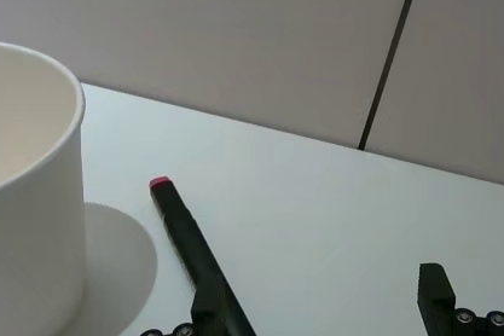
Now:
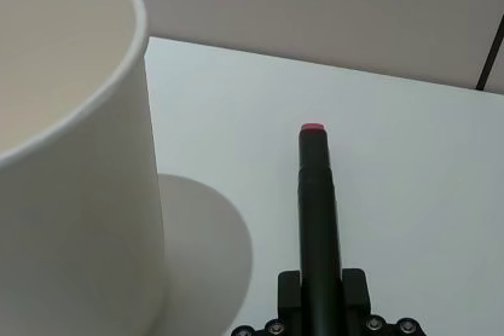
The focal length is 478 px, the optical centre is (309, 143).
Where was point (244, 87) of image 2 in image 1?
[167, 134]
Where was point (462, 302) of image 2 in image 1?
[313, 311]
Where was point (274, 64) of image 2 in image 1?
[195, 116]
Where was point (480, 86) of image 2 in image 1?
[361, 146]
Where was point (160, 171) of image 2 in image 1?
[88, 198]
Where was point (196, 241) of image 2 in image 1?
[112, 256]
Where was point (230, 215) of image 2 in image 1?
[143, 237]
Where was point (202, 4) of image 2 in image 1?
[139, 62]
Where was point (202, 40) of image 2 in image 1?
[137, 90]
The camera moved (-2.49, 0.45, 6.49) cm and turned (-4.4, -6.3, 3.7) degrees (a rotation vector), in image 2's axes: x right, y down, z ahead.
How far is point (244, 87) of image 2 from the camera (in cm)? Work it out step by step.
Match in image 1: (167, 134)
Lens distortion: small
Corrected for the turn = (167, 134) rotated by (4.4, 6.3, -3.7) degrees = (221, 105)
Parallax in x = 221 - 244 = -23 px
Pixels from centre = 221 - 309 = -88 px
Depth = (focal length * move right - pixels from centre * move ahead) / parallax = (478 * (-2.49) - (-88) * 6.49) / (-23) = (-1190.22 - (-571.12)) / (-23) = -619.1 / (-23) = 26.9 cm
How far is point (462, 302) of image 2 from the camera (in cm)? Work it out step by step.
Match in image 1: (313, 311)
Lens distortion: small
Corrected for the turn = (313, 311) rotated by (4.4, 6.3, -3.7) degrees = (375, 270)
Parallax in x = 375 - 462 = -87 px
Pixels from centre = 375 - 309 = 66 px
Depth = (focal length * move right - pixels from centre * move ahead) / parallax = (478 * (-2.49) - 66 * 6.49) / (-87) = (-1190.22 - 428.34) / (-87) = -1618.56 / (-87) = 18.6 cm
